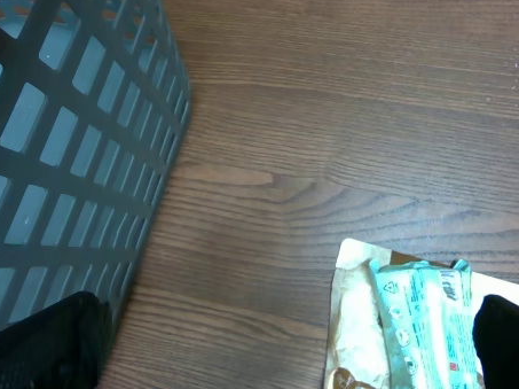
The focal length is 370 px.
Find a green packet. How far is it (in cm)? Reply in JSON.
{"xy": [424, 292], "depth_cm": 28.4}
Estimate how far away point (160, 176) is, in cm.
32.8
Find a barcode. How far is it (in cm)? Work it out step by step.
Position in the image: (449, 279)
Endpoints: (447, 271), (454, 300)
Apparent size = √((454 − 447)² + (300 − 271)²) = 30 px
True size ≈ 2.2 cm
Distance = focal length × true size ÷ apparent size = 370 × 2.2 ÷ 30 = 27.1 cm
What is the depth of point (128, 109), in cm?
24.3
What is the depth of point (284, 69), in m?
0.373
